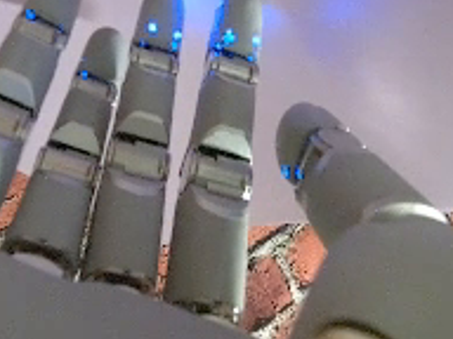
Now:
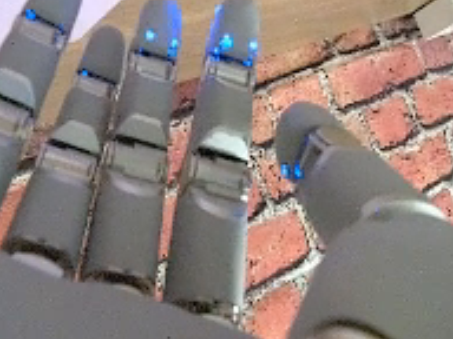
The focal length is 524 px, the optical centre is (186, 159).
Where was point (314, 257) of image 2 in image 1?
hidden
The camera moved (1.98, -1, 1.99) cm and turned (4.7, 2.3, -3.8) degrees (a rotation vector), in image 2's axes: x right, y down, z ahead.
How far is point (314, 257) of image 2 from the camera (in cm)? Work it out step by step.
In image 1: hidden, so can't triangulate
Depth ~ 61.8 cm
